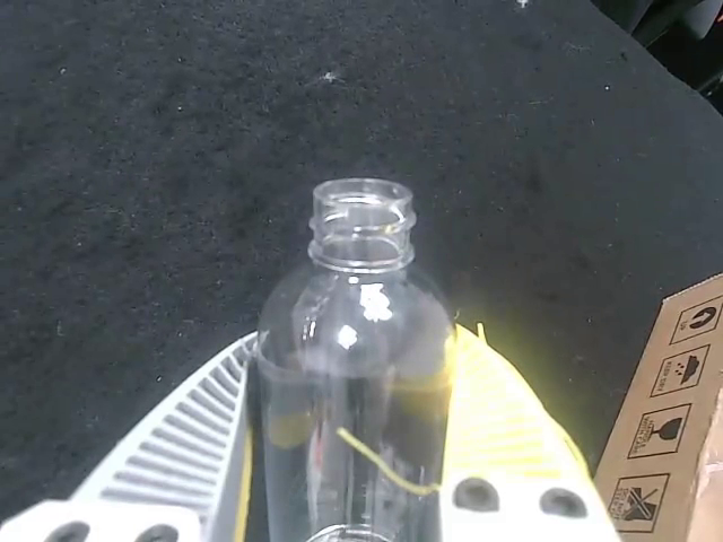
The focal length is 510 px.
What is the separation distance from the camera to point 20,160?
7.27 inches

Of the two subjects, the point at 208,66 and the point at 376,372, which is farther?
the point at 208,66

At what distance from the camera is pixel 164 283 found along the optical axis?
183 millimetres

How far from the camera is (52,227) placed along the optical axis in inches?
7.03

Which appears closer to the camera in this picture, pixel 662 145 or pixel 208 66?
pixel 208 66

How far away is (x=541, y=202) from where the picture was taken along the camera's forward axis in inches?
10.17

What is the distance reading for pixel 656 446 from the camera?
19.4 centimetres

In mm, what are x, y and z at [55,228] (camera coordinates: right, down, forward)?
(-101, -12, 179)

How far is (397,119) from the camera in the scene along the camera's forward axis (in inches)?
9.74

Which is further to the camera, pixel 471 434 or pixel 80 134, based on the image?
pixel 80 134

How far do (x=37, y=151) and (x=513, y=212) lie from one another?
0.203 meters

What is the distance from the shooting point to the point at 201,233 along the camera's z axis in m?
0.194

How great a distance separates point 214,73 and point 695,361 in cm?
23.7

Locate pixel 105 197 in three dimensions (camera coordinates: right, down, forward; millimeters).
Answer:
(-89, -25, 189)

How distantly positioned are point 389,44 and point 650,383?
202 millimetres

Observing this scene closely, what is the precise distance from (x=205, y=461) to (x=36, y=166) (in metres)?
0.147

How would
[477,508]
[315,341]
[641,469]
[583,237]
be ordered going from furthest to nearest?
[583,237], [641,469], [315,341], [477,508]

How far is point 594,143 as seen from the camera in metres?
0.289

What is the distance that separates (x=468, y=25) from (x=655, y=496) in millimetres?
247

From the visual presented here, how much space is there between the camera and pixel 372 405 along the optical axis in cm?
10.0

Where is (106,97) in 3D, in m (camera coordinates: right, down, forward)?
(-0.096, -0.066, 0.205)

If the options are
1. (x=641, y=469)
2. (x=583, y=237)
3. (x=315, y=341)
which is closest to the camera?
(x=315, y=341)

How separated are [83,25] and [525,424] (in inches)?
8.99
